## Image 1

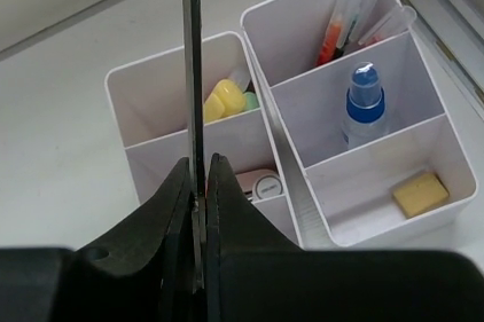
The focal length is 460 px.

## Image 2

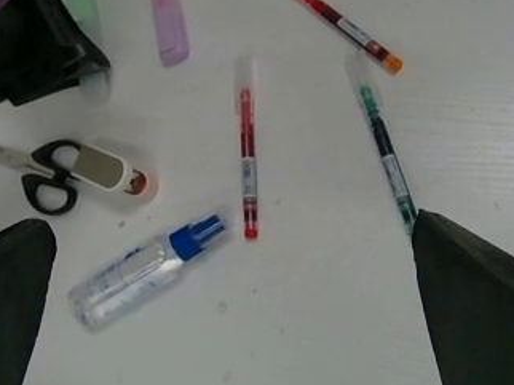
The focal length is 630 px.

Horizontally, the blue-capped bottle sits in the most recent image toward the left.
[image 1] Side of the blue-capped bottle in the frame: right.
